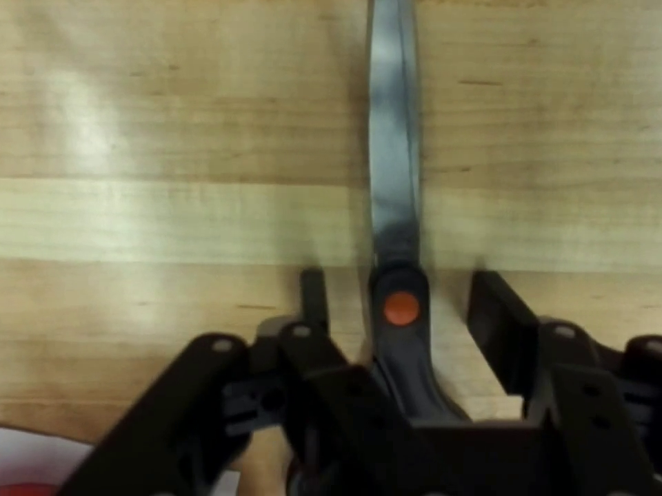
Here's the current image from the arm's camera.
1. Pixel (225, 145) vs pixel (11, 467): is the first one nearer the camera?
Yes.
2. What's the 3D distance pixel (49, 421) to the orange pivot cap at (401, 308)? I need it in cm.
13.4 cm.
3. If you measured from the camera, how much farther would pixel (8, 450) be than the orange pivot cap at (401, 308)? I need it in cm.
2.7 cm.
